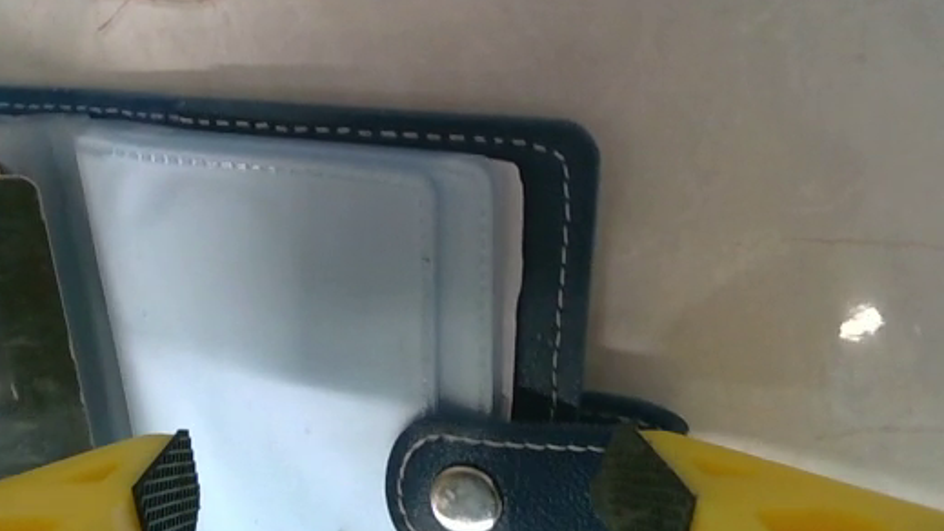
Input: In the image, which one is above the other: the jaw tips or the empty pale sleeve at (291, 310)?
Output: The empty pale sleeve at (291, 310)
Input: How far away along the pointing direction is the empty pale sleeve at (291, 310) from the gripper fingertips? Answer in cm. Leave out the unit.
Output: 1.6
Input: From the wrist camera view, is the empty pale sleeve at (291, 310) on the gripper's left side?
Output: Yes
